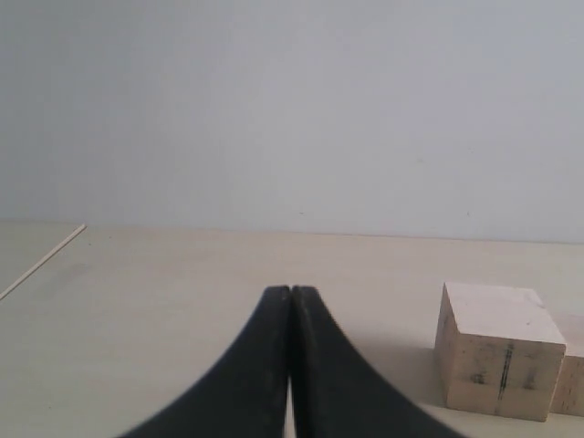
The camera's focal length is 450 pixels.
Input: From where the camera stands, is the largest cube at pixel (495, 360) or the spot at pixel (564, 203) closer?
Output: largest cube at pixel (495, 360)
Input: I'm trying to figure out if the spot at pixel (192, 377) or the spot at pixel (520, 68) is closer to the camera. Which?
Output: spot at pixel (192, 377)
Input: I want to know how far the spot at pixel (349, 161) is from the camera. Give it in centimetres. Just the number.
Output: 66.1
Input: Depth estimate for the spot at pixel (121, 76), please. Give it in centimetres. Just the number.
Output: 63.8
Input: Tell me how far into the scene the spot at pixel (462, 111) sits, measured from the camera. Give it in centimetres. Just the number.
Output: 62.0
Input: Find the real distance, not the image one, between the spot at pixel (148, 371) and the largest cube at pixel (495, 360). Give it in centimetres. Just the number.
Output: 30.5
